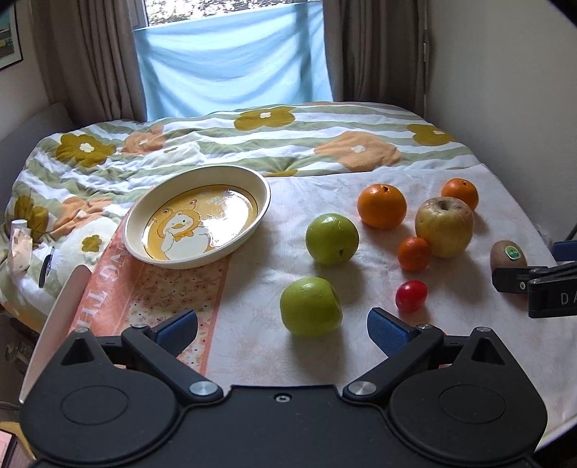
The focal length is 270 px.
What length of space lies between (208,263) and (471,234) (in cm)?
29.6

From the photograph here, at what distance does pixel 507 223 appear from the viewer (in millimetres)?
293

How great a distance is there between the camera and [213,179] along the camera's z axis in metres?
0.39

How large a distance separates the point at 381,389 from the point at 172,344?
0.10m

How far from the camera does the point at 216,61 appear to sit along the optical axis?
122.3 cm

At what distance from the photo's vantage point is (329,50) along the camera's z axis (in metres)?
1.12

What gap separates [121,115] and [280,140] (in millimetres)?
1111

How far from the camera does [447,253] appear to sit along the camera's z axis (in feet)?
0.82

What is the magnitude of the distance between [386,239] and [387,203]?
4.2 centimetres

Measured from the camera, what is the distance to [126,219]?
333mm

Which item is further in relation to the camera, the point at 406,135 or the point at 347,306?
the point at 406,135

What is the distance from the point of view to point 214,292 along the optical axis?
269 millimetres

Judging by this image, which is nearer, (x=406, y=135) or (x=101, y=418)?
(x=101, y=418)

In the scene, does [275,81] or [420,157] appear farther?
[275,81]

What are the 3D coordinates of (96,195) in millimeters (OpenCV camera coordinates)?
(-700, -205, 818)

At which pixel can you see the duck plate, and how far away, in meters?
[197, 217], 0.347 meters

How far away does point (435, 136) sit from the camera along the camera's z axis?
2.843 feet

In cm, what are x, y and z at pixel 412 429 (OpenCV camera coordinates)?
(2.8, 3.9, 4.3)
